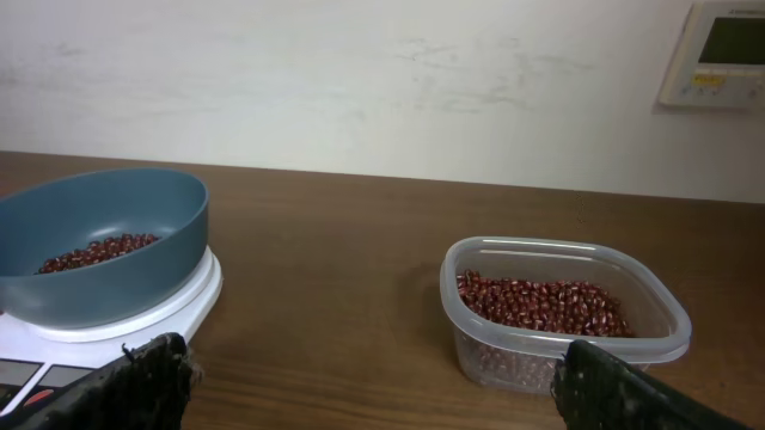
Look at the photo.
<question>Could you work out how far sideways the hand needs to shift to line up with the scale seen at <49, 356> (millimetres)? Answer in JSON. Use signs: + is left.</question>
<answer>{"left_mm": 237}</answer>
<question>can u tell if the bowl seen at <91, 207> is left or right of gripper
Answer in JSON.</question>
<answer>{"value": "left"}</answer>
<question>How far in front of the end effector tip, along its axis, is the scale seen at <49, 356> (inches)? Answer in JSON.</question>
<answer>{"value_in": 5.3}</answer>
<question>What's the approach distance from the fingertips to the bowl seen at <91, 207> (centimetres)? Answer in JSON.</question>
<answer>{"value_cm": 25.8}</answer>
